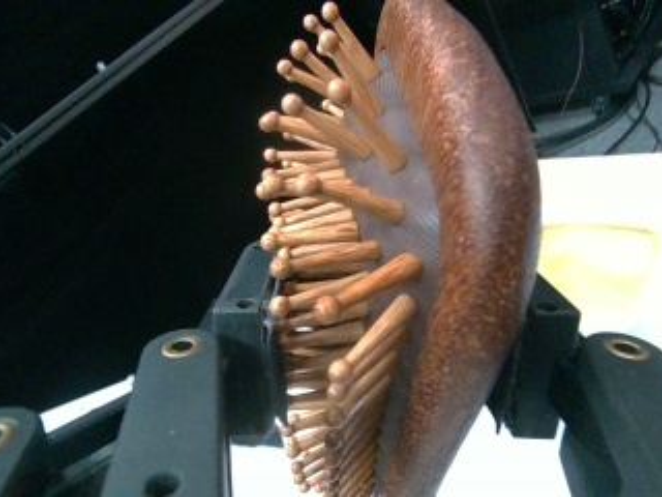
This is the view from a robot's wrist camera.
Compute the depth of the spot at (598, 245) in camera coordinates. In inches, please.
10.6 in
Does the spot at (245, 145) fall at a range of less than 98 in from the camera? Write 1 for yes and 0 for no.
1
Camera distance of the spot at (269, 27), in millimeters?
1185 mm
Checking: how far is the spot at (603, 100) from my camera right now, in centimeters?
147.4 cm
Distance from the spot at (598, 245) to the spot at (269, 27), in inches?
44.6 in
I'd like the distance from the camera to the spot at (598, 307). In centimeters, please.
29.0 cm
